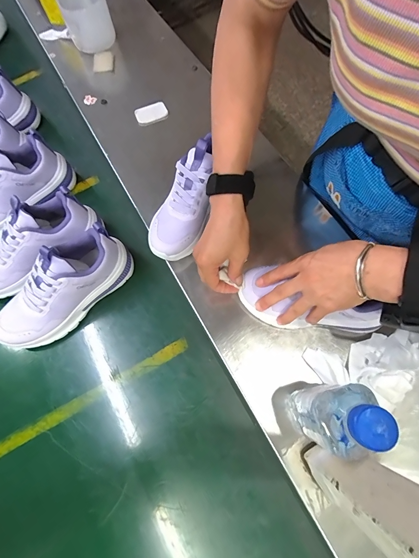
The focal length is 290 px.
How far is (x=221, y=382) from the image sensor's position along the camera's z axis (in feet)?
1.33

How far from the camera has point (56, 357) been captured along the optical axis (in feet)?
1.41

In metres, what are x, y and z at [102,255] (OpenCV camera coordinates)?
(-0.146, -0.032, 0.394)

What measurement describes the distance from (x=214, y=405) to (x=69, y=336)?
238 millimetres

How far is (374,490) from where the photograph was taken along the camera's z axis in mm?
209

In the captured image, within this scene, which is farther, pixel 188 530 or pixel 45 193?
pixel 45 193

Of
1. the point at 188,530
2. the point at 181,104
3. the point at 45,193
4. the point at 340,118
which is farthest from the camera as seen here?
the point at 181,104

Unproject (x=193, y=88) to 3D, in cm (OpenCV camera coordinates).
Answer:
(-3.3, -40.2, 60.9)

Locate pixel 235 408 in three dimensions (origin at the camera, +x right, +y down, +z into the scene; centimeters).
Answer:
(3.5, 17.8, 39.6)

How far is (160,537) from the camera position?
0.35 metres

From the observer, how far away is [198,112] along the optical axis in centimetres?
62.3

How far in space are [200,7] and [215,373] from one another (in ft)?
6.70

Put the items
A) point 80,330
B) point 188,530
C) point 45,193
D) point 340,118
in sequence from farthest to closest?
point 45,193 > point 80,330 > point 340,118 > point 188,530

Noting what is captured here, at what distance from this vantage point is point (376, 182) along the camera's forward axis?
1.197 feet

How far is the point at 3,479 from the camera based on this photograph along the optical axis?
1.237 ft

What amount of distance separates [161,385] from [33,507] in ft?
0.69

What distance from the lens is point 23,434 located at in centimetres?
39.4

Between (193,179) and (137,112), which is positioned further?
(137,112)

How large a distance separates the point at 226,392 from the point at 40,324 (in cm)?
27.5

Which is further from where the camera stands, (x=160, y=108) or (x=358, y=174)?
(x=160, y=108)

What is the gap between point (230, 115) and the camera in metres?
0.31

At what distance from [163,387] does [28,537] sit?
0.23 metres

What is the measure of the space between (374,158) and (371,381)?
27.2cm
